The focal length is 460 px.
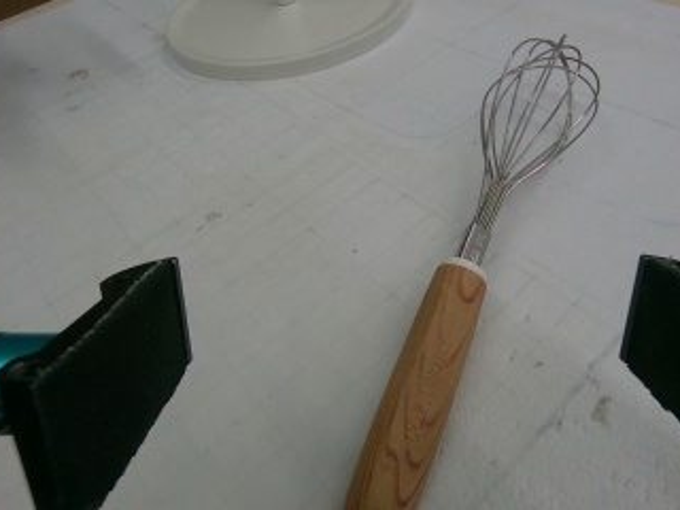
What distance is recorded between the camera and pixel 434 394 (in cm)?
15.3

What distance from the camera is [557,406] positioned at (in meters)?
0.160

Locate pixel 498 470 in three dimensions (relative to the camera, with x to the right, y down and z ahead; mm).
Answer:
(52, 72, 151)

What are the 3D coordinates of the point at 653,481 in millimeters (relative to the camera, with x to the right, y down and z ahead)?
(99, 71, 141)

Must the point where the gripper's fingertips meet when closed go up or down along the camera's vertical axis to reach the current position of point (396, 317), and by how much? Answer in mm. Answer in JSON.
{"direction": "down", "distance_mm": 20}

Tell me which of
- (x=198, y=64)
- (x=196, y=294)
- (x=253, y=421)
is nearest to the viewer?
(x=253, y=421)

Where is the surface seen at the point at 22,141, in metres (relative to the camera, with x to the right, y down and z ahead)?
(-0.227, -0.081, 0.335)

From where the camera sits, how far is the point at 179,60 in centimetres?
36.9

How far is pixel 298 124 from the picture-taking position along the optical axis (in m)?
0.294

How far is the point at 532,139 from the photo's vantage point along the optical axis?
25.0 cm

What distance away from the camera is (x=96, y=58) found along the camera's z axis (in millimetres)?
405

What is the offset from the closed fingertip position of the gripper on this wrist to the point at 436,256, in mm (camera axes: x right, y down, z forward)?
(32, -6, 98)

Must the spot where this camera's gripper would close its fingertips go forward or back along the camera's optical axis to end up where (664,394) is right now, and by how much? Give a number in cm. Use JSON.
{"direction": "back", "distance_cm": 3.2}

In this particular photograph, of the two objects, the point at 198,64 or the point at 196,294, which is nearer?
the point at 196,294

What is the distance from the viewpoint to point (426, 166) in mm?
250

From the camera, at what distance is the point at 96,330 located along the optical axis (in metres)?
0.064

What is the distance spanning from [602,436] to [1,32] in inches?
24.23

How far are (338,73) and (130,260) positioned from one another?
0.190 m

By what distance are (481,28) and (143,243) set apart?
0.909ft

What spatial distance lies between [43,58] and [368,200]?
36.7cm

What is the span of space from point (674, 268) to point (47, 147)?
36.6cm

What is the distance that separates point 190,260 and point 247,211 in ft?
0.131

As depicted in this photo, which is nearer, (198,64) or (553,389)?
(553,389)

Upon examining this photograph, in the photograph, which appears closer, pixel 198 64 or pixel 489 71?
pixel 489 71

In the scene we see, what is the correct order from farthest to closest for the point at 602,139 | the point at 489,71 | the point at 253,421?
the point at 489,71 → the point at 602,139 → the point at 253,421

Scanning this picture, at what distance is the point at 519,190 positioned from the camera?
8.98 inches

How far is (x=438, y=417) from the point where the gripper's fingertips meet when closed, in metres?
0.064
